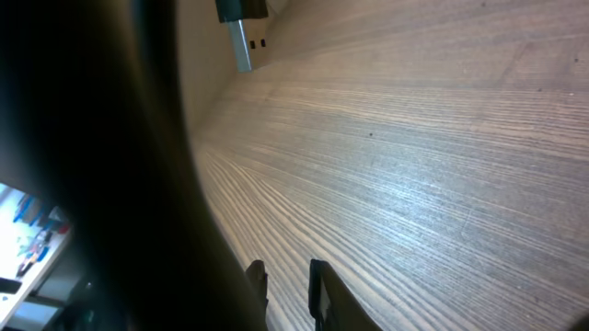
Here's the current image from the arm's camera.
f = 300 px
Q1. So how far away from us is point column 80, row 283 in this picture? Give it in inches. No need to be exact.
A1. Around 73 inches.

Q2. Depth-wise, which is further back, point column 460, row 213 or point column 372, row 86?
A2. Point column 372, row 86.

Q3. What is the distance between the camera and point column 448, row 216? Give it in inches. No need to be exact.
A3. Around 9 inches.

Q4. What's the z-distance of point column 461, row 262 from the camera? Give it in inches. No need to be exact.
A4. Around 8 inches.

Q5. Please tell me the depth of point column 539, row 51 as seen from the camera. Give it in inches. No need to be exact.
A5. Around 9 inches.

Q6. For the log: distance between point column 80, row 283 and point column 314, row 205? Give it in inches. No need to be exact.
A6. Around 85 inches.

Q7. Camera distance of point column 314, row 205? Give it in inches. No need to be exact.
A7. Around 12 inches.

